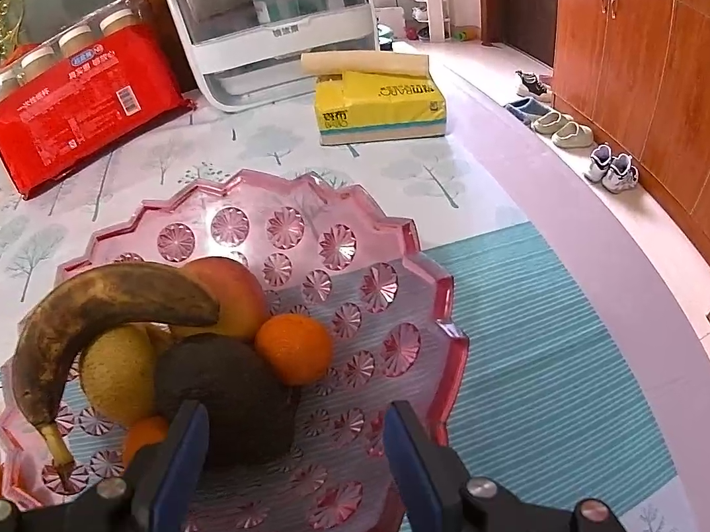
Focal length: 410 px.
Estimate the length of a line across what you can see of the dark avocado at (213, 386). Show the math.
Real size ~ 7.7 cm
Endpoints: (175, 343), (276, 457)
Size in the image = sqrt((276 - 175)**2 + (457 - 343)**2) = 152 px
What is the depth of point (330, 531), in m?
0.146
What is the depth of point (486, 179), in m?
0.332
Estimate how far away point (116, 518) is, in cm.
6.8
